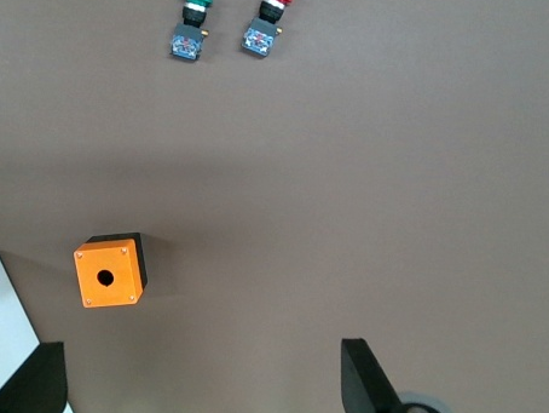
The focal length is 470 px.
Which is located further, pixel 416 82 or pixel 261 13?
pixel 416 82

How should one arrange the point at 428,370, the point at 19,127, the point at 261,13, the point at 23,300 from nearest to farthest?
1. the point at 261,13
2. the point at 19,127
3. the point at 23,300
4. the point at 428,370

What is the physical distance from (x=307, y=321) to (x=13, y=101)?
0.507m

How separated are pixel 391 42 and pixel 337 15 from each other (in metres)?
0.076

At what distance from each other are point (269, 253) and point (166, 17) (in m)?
0.341

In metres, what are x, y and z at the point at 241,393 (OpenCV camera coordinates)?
(-0.051, 0.276, 0.710)

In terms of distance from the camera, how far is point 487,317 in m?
0.688

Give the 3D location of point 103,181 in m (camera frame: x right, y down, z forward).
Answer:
(-0.235, -0.035, 0.623)

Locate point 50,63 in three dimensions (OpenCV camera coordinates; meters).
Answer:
(-0.295, -0.188, 0.581)

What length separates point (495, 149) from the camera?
0.628m

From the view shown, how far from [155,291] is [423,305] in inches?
14.90

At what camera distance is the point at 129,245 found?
1.958ft

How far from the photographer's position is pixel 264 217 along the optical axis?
643 millimetres

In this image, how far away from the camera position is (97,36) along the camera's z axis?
1.887 feet

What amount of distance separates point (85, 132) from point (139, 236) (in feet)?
0.527

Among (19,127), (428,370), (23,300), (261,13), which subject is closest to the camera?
(261,13)

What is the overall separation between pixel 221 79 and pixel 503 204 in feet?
1.339

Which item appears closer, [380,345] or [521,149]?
[521,149]

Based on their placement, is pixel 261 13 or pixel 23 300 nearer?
pixel 261 13

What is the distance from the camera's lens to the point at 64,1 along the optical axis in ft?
1.846

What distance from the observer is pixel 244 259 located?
657mm

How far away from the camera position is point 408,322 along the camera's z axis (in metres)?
0.687

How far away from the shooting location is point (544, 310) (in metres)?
0.687
